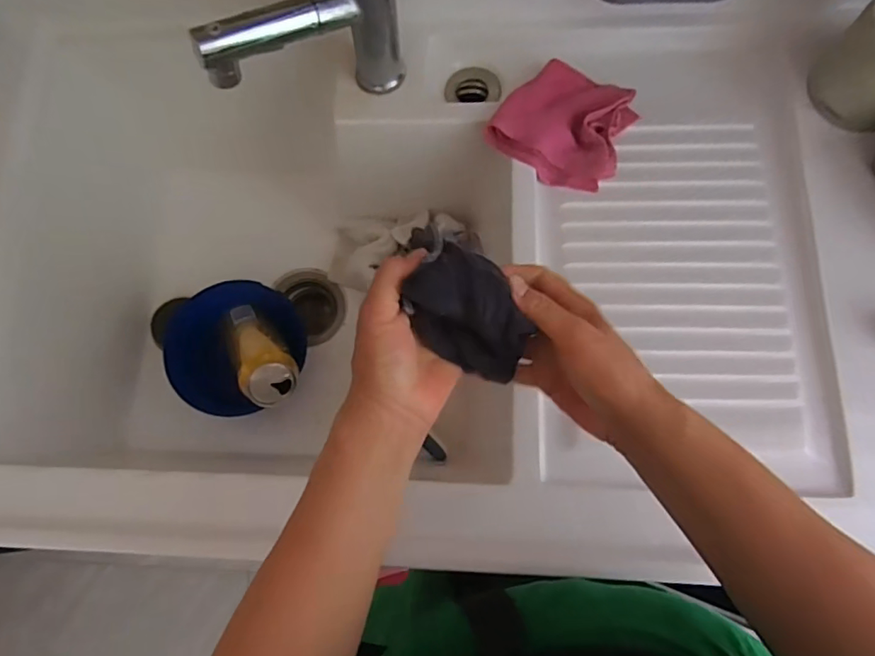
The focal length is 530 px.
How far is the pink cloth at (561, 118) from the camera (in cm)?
53.0
